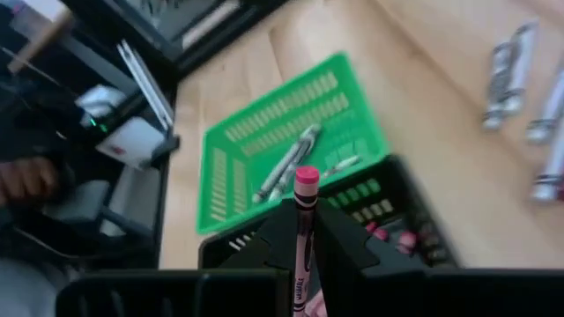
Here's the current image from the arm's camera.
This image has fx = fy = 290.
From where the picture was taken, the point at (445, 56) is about 9.6 in away.
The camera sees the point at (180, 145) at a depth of 16.3 in.
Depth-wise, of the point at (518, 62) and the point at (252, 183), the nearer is the point at (518, 62).
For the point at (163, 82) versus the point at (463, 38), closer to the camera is the point at (463, 38).
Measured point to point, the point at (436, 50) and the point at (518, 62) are 2.6 in apart.
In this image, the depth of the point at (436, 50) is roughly 9.9 in.
